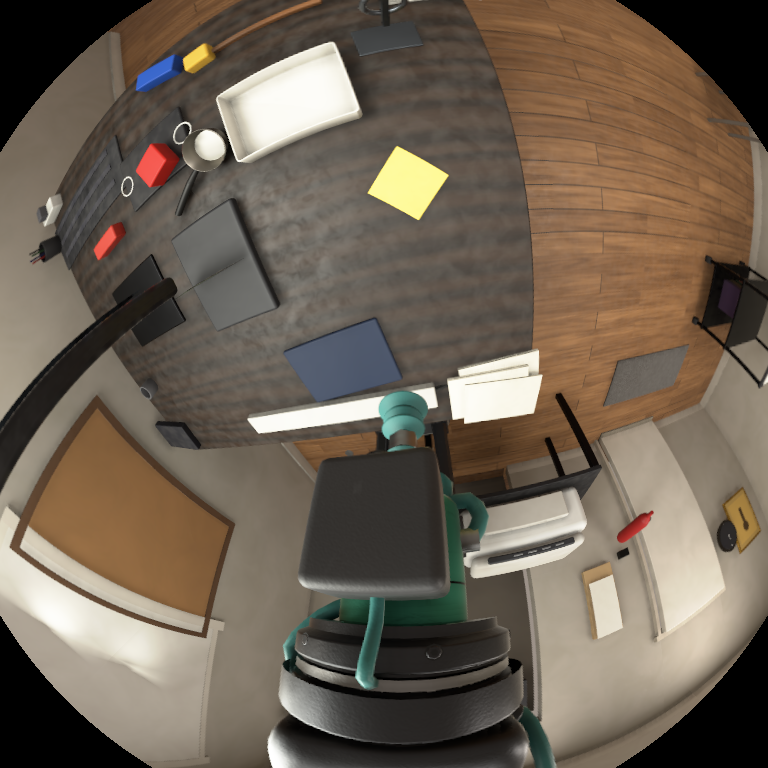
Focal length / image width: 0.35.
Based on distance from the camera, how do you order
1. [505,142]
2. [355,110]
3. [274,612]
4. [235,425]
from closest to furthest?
[355,110], [505,142], [235,425], [274,612]

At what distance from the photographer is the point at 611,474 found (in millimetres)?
1786

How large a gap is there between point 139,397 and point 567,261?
2305mm

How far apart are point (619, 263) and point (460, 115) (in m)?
1.49

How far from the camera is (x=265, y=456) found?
6.030 feet

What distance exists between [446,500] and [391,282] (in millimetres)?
570

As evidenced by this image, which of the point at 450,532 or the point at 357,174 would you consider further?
the point at 357,174

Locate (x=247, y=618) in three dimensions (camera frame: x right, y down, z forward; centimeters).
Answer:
(-86.5, 148.6, 109.4)

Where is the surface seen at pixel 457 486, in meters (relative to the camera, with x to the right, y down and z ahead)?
(0.744, 1.037, 2.534)

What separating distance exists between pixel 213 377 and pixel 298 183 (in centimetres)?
66.3

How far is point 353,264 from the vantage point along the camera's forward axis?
0.56m

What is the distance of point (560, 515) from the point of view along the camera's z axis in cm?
113.7

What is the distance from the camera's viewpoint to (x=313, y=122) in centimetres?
34.5

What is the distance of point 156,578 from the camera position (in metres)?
0.69

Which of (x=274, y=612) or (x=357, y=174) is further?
(x=274, y=612)

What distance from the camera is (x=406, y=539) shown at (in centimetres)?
4.8

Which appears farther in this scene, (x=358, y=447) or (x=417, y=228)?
(x=358, y=447)

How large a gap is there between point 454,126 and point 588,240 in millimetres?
1236

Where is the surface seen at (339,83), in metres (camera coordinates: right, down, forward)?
(-0.087, -0.589, 0.285)

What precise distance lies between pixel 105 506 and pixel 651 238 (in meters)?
3.16

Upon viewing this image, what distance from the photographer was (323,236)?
51.7cm

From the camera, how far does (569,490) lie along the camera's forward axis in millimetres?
1255

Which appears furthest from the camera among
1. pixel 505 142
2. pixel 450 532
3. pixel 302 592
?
pixel 302 592
